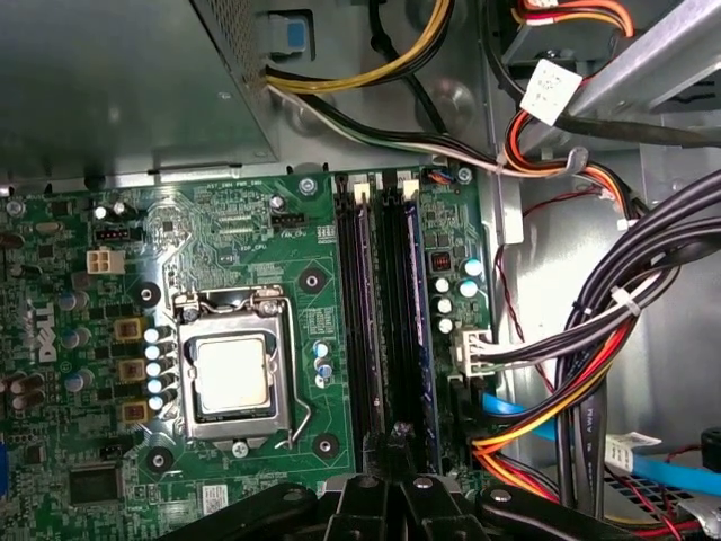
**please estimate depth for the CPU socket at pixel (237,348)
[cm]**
19.7 centimeters.

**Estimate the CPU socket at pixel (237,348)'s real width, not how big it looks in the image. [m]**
0.049 meters.

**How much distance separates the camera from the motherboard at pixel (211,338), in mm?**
198 millimeters.

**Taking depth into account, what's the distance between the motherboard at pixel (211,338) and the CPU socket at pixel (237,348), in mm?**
13 millimeters.

